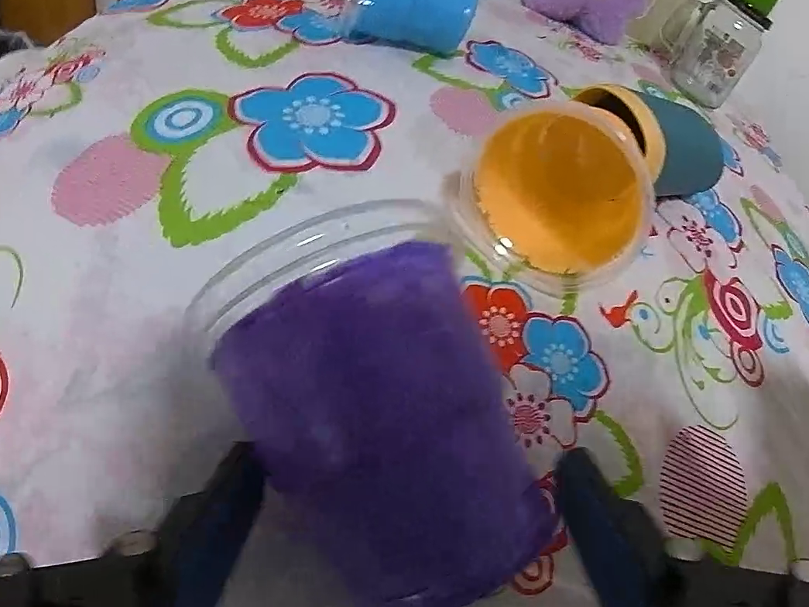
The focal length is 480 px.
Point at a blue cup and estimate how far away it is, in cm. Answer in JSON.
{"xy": [401, 1], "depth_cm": 24.8}
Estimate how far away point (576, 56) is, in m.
0.373
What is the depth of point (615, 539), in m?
0.079
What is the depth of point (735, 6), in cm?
32.1
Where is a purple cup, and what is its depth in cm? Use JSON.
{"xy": [358, 375], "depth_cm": 8.9}
